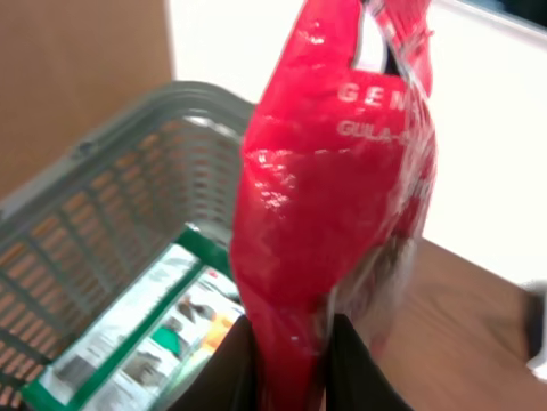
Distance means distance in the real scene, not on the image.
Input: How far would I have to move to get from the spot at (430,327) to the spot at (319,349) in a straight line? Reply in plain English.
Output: The distance is about 60.5 cm.
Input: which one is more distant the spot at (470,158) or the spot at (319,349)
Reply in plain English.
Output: Farther: the spot at (470,158)
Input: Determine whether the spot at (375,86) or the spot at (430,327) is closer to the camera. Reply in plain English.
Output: That's the spot at (375,86).
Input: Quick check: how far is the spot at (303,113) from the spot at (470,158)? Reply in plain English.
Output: Approximately 56.3 cm.
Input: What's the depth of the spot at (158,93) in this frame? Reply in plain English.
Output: That's 46.5 cm.
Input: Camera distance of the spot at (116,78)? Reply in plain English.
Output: 66.0 cm, roughly.
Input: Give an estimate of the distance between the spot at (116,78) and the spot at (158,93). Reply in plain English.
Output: Roughly 25.2 cm in a straight line.
